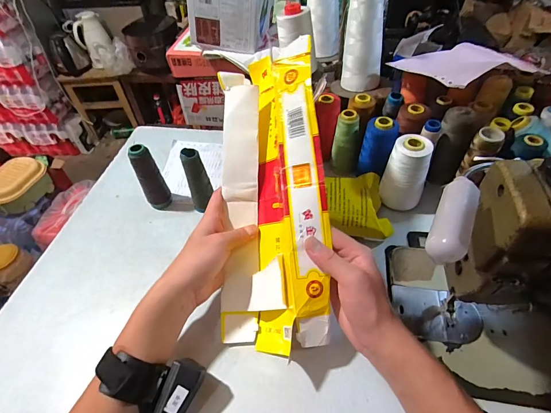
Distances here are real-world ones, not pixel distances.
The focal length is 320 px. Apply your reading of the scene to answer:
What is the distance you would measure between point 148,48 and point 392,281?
1.690 meters

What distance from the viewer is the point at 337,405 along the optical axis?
331mm

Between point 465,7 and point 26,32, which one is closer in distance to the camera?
point 465,7

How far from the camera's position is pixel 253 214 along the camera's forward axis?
406mm

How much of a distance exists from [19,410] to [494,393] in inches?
19.66

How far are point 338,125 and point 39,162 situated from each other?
1.343m

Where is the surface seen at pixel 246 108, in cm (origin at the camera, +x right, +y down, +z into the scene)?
(-3.6, -12.2, 39.7)

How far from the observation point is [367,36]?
0.528m

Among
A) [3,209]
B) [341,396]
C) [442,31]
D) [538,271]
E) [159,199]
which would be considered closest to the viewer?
[538,271]

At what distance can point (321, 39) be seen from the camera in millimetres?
692

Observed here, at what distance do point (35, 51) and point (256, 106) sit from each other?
1.873 metres

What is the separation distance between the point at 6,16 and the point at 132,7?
0.572m

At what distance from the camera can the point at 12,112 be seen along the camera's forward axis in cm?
177.6

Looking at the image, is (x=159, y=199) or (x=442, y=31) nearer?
(x=159, y=199)

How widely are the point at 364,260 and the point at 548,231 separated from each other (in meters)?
0.150

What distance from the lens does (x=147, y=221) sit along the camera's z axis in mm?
508

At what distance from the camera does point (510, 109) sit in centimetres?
49.0

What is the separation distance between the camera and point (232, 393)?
13.43 inches

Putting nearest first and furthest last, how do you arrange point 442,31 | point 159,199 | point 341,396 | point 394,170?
point 341,396 < point 394,170 < point 159,199 < point 442,31

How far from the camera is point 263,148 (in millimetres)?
406

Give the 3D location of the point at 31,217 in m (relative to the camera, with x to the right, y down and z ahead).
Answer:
(-0.964, 0.042, 1.264)

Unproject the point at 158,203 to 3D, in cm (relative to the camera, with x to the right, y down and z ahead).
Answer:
(-18.8, -0.5, 51.2)

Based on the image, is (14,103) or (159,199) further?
(14,103)
